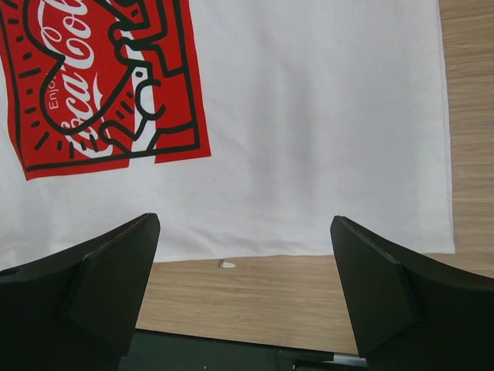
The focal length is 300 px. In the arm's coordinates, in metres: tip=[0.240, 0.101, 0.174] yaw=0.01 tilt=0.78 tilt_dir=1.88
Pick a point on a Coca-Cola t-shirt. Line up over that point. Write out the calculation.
Coca-Cola t-shirt: pixel (249, 121)
Spot straight below the gripper: (290, 182)
Offset right in the picture ≈ -0.042 m
Offset up in the picture ≈ 0.059 m
Picture right, in the arm's axes = (cos(yaw), sin(yaw)) = (cos(0.01), sin(0.01)) = (1.000, 0.010)
Picture up, in the arm's axes = (-sin(yaw), cos(yaw)) = (-0.010, 1.000)
Move = offset right · picture right + offset up · picture up = -0.042 · (1.000, 0.010) + 0.059 · (-0.010, 1.000) = (-0.043, 0.059) m
Target = tip + move = (0.240, 0.101) + (-0.043, 0.059) = (0.197, 0.160) m
Length of the move = √((-0.043)² + 0.059²) = 0.073 m
Already lined up (within 0.02 m)? 0.073 ≥ 0.02, so no
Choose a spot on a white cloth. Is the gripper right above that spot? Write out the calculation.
White cloth: pixel (325, 92)
Spot straight below the gripper: (290, 182)
Offset right in the picture ≈ 0.031 m
Offset up in the picture ≈ 0.086 m
Picture right, in the arm's axes = (cos(yaw), sin(yaw)) = (cos(0.01), sin(0.01)) = (1.000, 0.010)
Picture up, in the arm's axes = (-sin(yaw), cos(yaw)) = (-0.010, 1.000)
Move = offset right · picture right + offset up · picture up = 0.031 · (1.000, 0.010) + 0.086 · (-0.010, 1.000) = (0.030, 0.086) m
Target = tip + move = (0.240, 0.101) + (0.030, 0.086) = (0.270, 0.187) m
Length of the move = √(0.030² + 0.086²) = 0.091 m
Lined up (within 0.02 m)? 0.091 ≥ 0.02, so no
